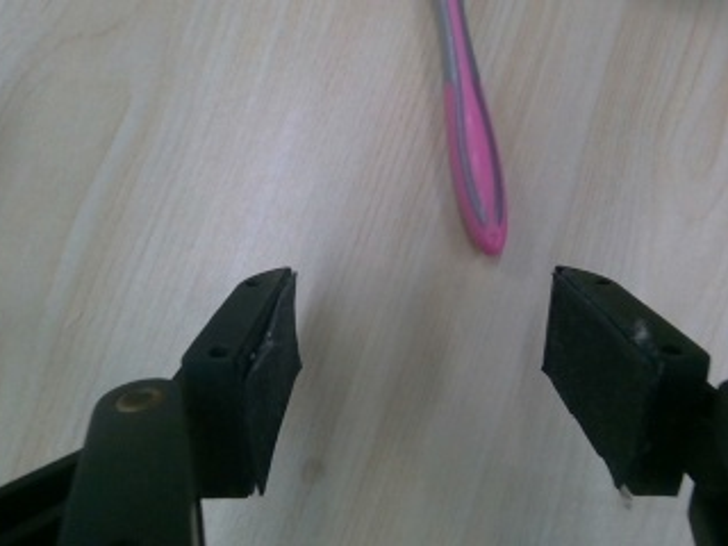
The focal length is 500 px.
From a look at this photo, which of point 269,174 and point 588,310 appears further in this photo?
point 269,174

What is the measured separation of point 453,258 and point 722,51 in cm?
10.6

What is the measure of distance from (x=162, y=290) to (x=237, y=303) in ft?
0.184

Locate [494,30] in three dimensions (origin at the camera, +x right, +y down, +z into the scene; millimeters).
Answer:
(39, -72, 144)

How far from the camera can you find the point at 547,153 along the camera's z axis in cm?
14.1

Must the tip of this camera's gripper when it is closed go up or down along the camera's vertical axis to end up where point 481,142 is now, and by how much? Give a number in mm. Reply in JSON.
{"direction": "up", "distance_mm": 43}

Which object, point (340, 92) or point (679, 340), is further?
point (340, 92)

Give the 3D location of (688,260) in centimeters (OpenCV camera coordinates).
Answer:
(9.4, -0.4, 13.9)

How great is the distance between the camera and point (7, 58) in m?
0.135

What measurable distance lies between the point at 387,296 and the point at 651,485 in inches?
3.02

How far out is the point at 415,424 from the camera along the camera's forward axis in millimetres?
132

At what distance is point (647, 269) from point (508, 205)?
0.044 meters

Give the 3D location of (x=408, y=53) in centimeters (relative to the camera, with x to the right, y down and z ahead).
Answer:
(1.3, -6.4, 14.2)

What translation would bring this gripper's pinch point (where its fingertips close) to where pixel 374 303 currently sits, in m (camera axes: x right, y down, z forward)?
(-0.009, 0.001, 0.021)

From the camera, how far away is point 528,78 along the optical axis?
0.143 m

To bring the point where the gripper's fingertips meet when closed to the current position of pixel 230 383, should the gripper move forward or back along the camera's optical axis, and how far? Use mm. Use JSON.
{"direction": "back", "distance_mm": 45}

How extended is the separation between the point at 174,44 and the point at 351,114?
53 mm

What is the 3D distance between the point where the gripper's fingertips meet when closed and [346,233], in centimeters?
3.4

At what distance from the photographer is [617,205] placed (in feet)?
0.460

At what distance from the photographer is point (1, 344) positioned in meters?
0.128

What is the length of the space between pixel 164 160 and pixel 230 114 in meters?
0.022

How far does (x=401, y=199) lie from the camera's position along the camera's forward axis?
0.451 ft

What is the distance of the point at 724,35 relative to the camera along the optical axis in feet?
0.483

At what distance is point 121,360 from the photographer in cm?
12.9
